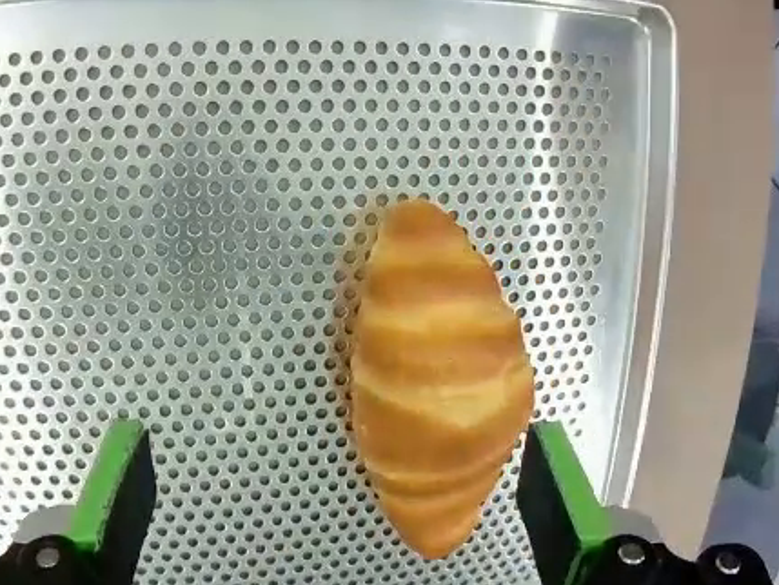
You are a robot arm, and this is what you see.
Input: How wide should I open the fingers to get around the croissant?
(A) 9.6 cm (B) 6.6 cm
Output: (B) 6.6 cm
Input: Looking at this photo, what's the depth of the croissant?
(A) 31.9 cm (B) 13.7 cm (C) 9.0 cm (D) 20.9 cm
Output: (D) 20.9 cm
